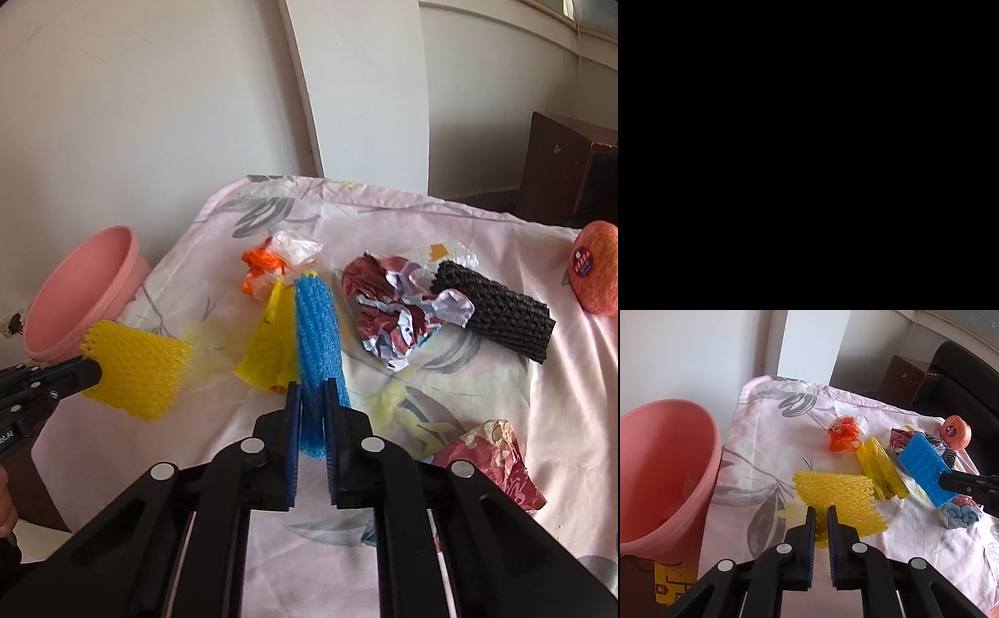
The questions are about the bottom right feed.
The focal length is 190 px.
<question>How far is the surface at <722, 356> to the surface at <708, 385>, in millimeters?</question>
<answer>109 millimeters</answer>
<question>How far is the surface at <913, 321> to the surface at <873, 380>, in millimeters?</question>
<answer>656 millimeters</answer>
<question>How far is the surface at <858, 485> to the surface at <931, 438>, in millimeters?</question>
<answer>209 millimeters</answer>
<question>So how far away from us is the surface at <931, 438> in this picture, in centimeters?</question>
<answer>26.9 centimeters</answer>
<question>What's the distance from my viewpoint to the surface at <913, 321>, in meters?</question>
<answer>1.016 meters</answer>
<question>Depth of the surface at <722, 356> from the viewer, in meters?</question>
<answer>0.507 meters</answer>
